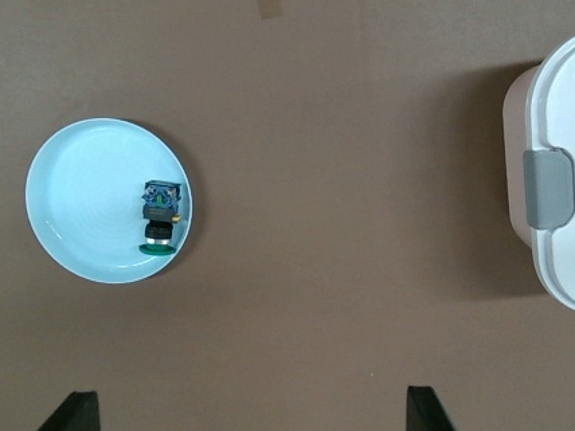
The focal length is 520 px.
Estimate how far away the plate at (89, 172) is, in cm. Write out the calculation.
True size: about 18.6 cm
Edge pixels: (26, 200), (191, 200)
Size in pixels = 191 - 26 = 165 px
Distance = focal length * true size / size in pixels = 520 * 18.6 / 165 = 58.6 cm
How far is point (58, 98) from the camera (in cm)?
56.7
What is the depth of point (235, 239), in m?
0.589
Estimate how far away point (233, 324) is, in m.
0.609
